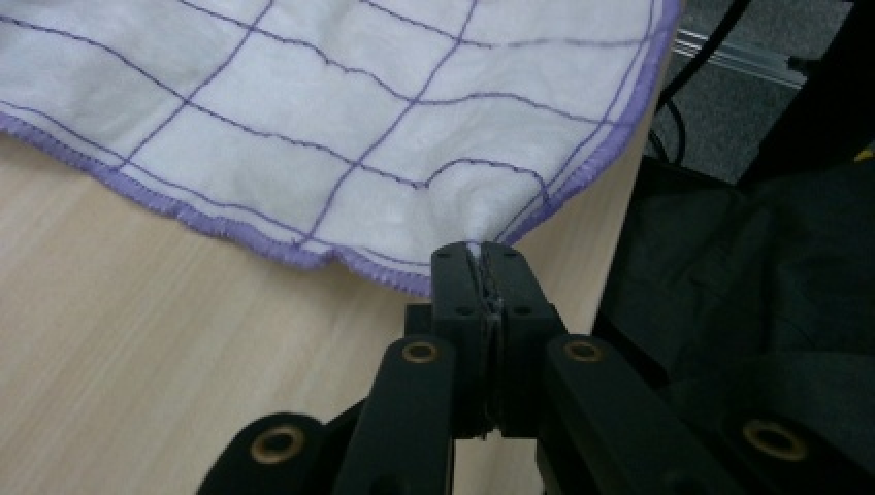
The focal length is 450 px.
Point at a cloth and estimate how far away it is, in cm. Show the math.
Location: (360, 133)
Edge pixels: (40, 147), (624, 147)
Apparent span = 624 - 40 = 584 px
Real span ≈ 21.1 cm
Depth = focal length * real span / apparent span = 450 * 21.1 / 584 = 16.3 cm
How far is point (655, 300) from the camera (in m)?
0.26
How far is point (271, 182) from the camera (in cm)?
16.7
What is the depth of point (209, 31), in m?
0.19
